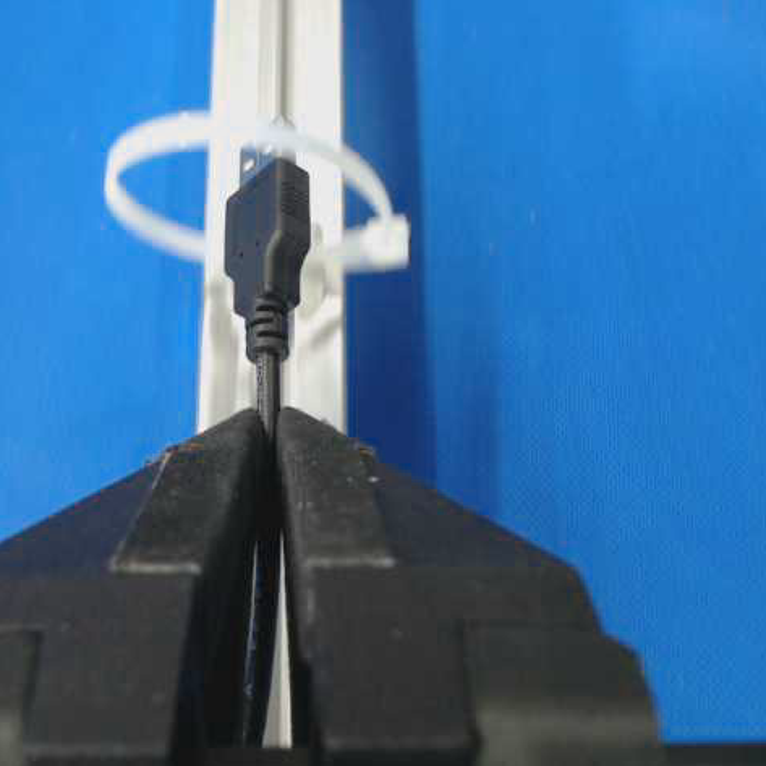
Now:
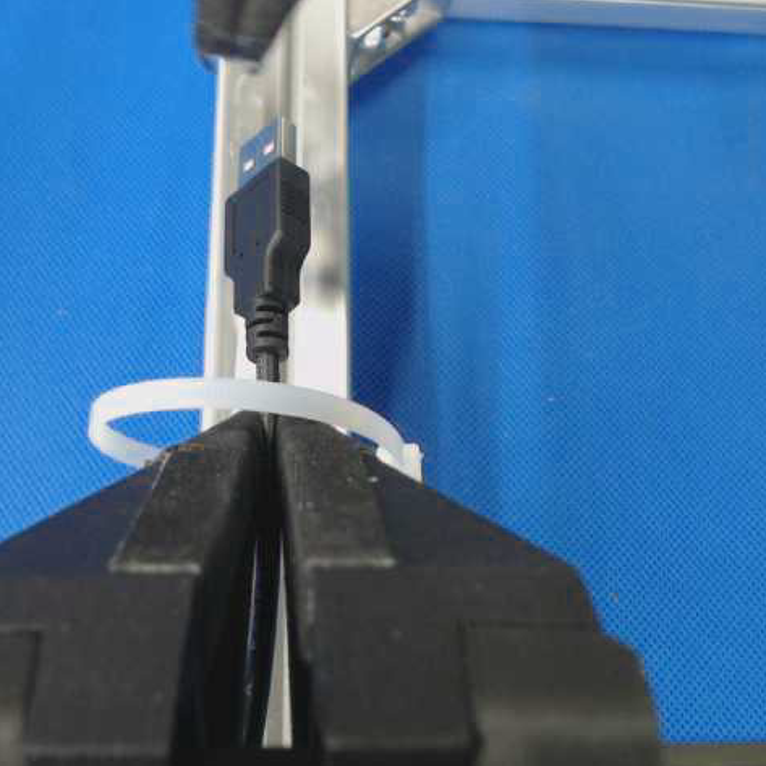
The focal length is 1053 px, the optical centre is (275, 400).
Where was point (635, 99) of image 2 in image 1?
out of view
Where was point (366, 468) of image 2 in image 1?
on the gripper
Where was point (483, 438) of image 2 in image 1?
[466, 250]
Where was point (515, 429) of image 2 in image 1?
[496, 243]
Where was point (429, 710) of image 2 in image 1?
on the gripper
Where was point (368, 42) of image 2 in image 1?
out of view
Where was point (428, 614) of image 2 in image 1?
on the gripper
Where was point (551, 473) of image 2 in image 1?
[529, 281]
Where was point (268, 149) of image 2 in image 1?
moved
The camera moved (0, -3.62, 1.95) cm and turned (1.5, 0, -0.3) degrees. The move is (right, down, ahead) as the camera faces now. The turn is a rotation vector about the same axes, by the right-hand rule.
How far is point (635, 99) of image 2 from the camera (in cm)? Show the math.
Match in image 1: out of view, so can't triangulate
Estimated depth ≈ 26.3 cm
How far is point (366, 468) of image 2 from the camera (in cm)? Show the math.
Match in image 1: it moves with the camera, so can't triangulate
Estimated depth ≈ 12.4 cm
